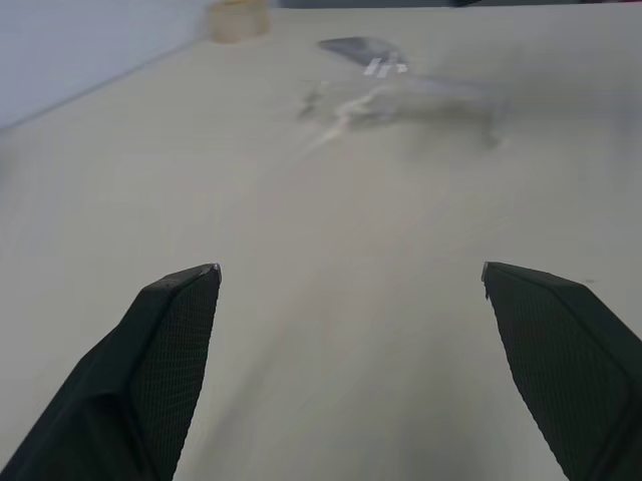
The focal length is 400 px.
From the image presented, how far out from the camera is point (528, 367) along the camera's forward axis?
0.08m

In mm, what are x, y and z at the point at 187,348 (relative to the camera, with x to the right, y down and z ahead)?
(-26, 21, 78)

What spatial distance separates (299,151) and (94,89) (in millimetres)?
411

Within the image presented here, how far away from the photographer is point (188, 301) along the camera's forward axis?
0.08m

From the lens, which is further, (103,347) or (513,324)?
(513,324)

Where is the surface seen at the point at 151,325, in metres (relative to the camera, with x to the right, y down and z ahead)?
(-0.028, 0.014, 0.066)

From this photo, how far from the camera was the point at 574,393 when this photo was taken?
2.66 inches

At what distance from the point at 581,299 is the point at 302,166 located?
0.879 ft

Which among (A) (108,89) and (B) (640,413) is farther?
(A) (108,89)

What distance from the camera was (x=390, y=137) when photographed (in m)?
0.33

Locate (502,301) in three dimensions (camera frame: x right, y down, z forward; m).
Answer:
(0.043, 0.014, 0.093)

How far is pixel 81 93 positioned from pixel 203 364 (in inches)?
24.25

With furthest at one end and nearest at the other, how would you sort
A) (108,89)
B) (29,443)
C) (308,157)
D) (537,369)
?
1. (108,89)
2. (308,157)
3. (537,369)
4. (29,443)

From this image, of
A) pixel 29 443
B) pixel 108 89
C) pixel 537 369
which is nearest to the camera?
pixel 29 443

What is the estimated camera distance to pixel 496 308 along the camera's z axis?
0.314 ft

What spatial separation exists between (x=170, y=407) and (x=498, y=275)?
7.7 cm

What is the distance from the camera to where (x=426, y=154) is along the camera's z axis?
0.31 meters

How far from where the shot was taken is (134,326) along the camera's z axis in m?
0.07

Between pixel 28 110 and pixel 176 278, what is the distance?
59.5 centimetres

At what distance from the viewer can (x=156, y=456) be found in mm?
65

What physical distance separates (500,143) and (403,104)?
10.3 cm

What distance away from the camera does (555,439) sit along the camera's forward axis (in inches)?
2.85

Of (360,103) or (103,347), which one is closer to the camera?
(103,347)
